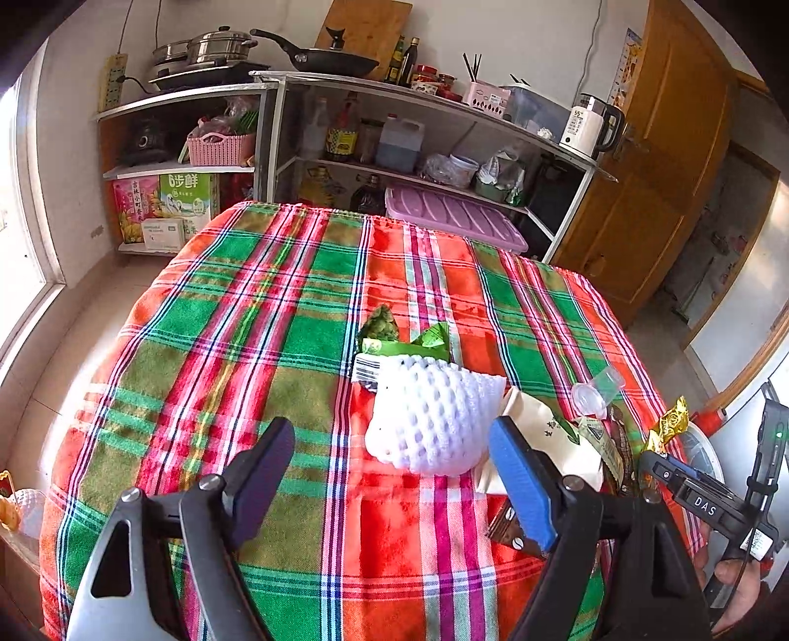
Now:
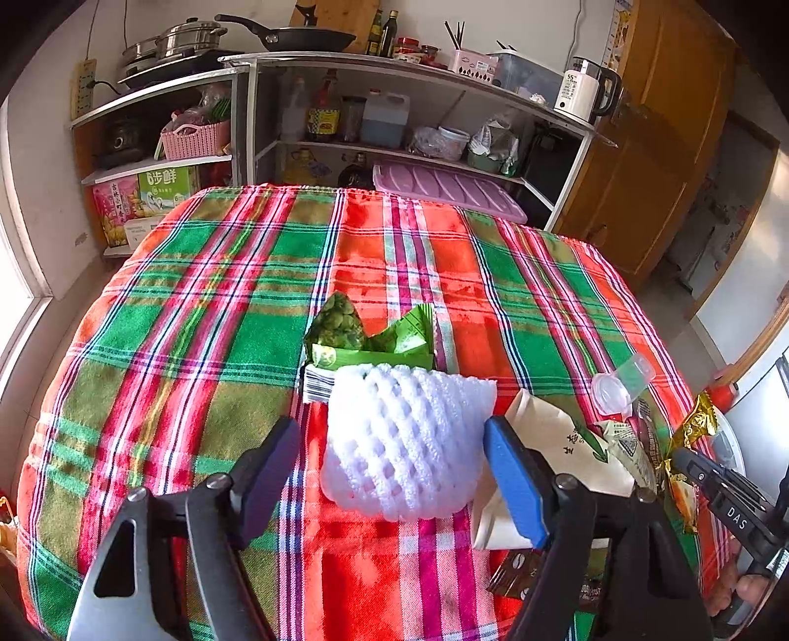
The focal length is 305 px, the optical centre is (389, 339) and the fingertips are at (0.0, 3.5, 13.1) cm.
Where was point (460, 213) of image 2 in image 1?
[468, 244]
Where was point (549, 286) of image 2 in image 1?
[541, 310]
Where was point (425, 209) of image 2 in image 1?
[439, 239]
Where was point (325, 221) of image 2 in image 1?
[355, 243]
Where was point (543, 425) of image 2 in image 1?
[529, 413]
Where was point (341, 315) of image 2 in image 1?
[384, 322]
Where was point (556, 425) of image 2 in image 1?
[539, 414]
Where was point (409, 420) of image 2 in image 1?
[437, 402]
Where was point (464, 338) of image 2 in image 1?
[469, 347]
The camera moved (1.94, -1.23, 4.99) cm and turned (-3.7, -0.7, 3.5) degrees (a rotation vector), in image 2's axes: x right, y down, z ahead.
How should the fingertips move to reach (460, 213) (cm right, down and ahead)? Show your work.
In image 1: (468, 244)
Lens distortion: small
Without the rotation = (468, 244) rotated by (3.7, 0.7, -3.5) degrees = (467, 217)
Parallax in x = 467 - 460 = 7 px, too small to triangulate
Estimated depth ~ 31.1 cm
Right of the camera ~ 7.9 cm
Down from the camera ~ -14.0 cm
Offset = (right, down, depth) - fingertips = (7.9, -14.0, 31.1) - (0.0, 3.5, 13.1) = (7.9, -17.5, 18.0) cm
Between the fingers? no
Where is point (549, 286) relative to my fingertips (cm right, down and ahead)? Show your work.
In image 1: (541, 310)
Lens distortion: too large to triangulate
Estimated depth ~ 27.1 cm
Right of the camera ~ 16.0 cm
Down from the camera ~ -5.3 cm
Offset = (right, down, depth) - fingertips = (16.0, -5.3, 27.1) - (0.0, 3.5, 13.1) = (16.0, -8.8, 14.0) cm
Between the fingers? no
